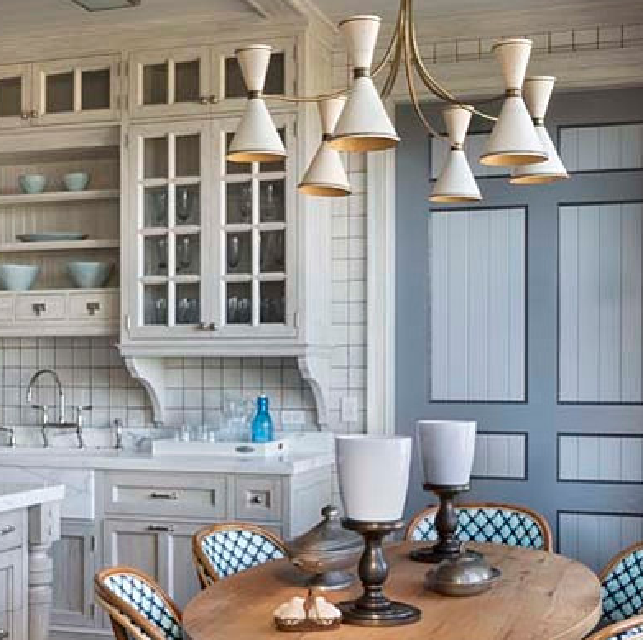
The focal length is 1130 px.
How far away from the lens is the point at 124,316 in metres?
5.14

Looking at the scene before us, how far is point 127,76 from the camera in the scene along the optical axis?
205 inches

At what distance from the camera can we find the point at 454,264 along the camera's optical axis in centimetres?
515

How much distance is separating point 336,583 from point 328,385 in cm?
240

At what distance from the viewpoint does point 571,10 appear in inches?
195

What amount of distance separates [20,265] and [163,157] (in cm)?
96

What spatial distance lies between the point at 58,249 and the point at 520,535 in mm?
2741

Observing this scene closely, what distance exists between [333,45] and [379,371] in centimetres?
152

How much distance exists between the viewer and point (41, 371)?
568 centimetres

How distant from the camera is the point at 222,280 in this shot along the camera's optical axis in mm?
5014

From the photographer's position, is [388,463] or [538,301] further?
[538,301]

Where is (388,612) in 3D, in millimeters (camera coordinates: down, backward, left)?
(650, -2488, -150)

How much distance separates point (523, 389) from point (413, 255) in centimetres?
79

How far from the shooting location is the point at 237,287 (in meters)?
5.03

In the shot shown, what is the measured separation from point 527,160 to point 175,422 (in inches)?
113

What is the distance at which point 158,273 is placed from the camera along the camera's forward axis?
5138 mm

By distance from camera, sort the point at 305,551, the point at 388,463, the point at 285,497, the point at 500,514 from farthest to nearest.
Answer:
the point at 285,497, the point at 500,514, the point at 305,551, the point at 388,463

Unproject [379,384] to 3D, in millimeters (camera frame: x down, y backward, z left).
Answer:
(293, -5160, -262)

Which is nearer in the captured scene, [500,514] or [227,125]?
[500,514]

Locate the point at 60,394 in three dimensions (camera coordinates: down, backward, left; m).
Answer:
(0.37, -5.65, 1.31)

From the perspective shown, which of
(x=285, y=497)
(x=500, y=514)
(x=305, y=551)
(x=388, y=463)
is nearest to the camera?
(x=388, y=463)

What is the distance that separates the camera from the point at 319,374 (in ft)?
16.8

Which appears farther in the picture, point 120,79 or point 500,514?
point 120,79
